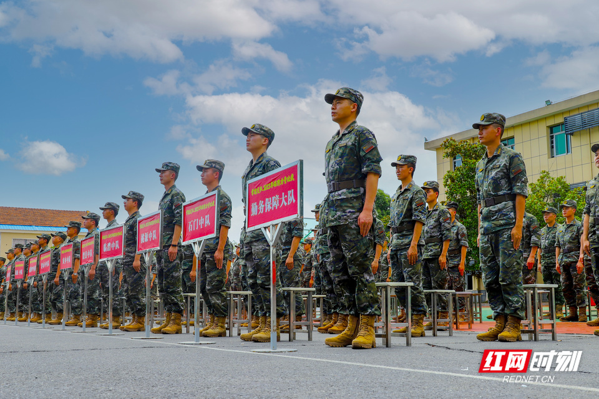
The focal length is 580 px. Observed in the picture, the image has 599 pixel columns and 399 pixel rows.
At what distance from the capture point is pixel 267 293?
6.94 metres

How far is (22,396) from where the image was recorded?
111 inches

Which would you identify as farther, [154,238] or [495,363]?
[154,238]

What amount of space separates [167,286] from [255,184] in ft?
12.1

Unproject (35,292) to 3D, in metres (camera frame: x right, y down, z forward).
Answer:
(-7.58, 2.67, 16.75)

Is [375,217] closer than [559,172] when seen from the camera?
Yes

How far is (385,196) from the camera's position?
171ft

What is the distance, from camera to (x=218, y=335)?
8.07 meters

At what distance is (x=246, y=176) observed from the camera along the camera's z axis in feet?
24.6

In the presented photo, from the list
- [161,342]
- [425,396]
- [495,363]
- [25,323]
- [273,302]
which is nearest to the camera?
[425,396]

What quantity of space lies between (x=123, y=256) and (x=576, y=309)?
9062 mm

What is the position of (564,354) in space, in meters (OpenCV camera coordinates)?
(2.08, 1.22, 4.59)

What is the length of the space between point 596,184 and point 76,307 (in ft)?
33.4

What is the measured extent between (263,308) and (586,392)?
466cm

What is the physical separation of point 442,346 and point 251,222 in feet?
7.33

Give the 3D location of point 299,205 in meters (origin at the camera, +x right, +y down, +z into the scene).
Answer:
(0.00, 0.05, 5.13)

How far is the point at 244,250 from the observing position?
713cm

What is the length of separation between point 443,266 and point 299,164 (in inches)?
177

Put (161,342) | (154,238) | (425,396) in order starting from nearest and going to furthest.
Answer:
(425,396)
(161,342)
(154,238)

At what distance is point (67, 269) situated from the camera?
12750 mm

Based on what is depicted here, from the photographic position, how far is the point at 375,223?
18.6 ft

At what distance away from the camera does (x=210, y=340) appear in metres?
7.18

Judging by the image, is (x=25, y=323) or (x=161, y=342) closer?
(x=161, y=342)
